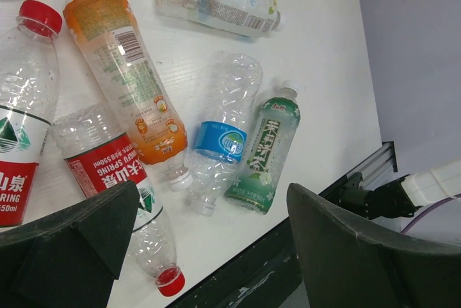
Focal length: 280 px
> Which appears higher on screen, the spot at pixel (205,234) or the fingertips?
The fingertips.
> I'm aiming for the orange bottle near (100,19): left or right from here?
Left.
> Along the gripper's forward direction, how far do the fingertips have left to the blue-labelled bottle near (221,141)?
Approx. 15.6 cm.
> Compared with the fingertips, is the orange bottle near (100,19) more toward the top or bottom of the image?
Top.
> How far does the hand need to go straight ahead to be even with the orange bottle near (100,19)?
Approx. 17.9 cm.
